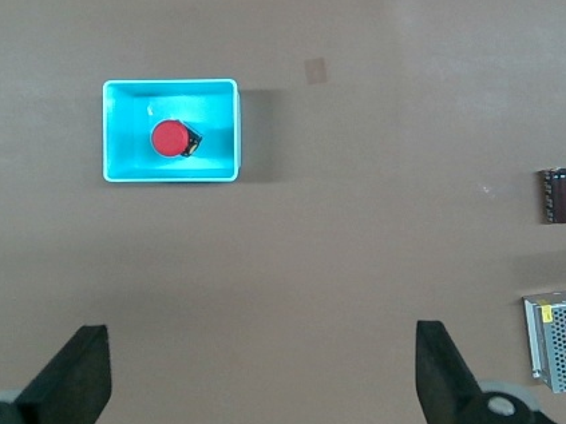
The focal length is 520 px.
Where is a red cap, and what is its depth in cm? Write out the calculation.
Location: (170, 139)
Endpoints: (151, 138), (189, 138)
Apparent size = 189 - 151 = 38 px
True size ≈ 3.9 cm
Distance from the camera = focal length * true size / apparent size = 520 * 3.9 / 38 = 53.4 cm
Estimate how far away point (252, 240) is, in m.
0.62
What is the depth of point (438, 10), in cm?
60.9
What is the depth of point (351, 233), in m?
0.61
